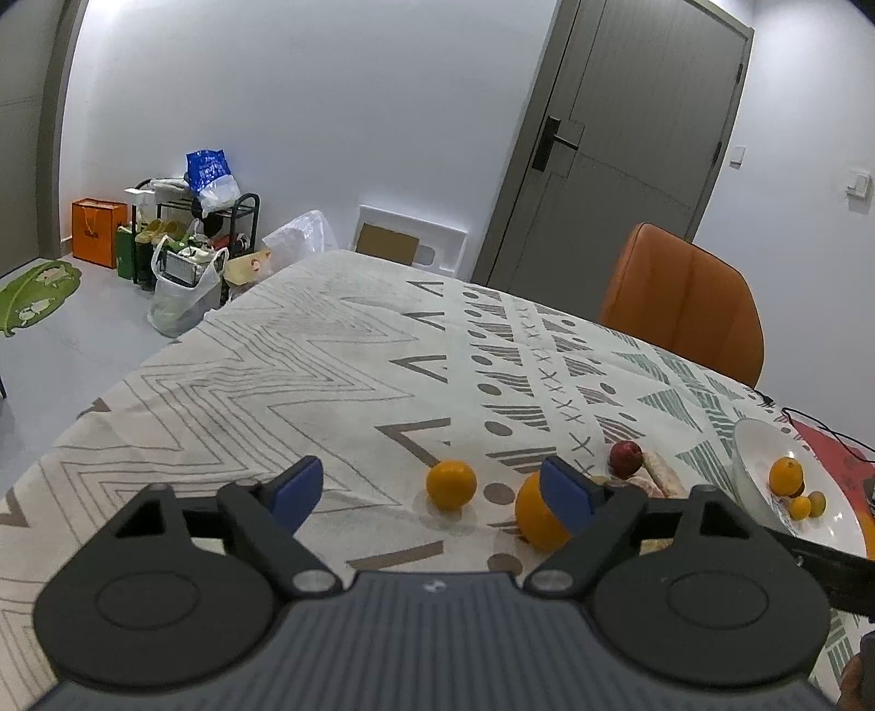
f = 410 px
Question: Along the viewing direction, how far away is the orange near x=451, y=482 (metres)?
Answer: 0.197 m

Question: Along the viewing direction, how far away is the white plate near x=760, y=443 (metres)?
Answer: 0.311 m

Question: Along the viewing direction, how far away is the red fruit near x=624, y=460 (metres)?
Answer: 0.255 m

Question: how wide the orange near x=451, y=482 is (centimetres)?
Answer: 2.6 cm

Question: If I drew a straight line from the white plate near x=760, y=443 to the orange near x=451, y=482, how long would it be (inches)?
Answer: 13.6 in

